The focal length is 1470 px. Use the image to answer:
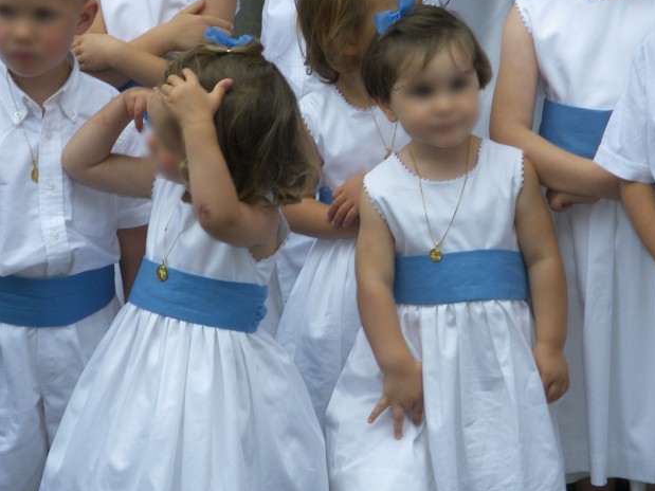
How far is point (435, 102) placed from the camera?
10.3ft

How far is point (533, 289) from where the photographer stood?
3251 millimetres

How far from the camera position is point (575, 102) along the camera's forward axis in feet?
11.2

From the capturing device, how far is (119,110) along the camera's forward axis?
320cm

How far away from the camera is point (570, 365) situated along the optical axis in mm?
3448

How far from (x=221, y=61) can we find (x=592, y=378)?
1.14m

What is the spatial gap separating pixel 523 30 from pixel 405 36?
40cm

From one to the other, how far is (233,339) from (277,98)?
1.67ft

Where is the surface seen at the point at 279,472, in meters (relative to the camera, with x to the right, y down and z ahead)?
(-0.10, 0.47, 3.06)

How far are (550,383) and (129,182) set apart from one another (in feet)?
3.39

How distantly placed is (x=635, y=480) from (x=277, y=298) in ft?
3.56

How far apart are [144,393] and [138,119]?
1.90 ft

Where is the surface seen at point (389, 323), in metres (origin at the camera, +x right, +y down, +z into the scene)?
(0.13, 0.17, 3.16)

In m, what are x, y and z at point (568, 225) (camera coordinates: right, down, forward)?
(0.57, -0.05, 3.45)

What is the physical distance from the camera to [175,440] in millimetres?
2959

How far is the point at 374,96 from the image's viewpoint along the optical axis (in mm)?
3316

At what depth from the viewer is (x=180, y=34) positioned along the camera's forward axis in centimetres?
385

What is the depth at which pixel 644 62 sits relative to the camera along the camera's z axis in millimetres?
3070
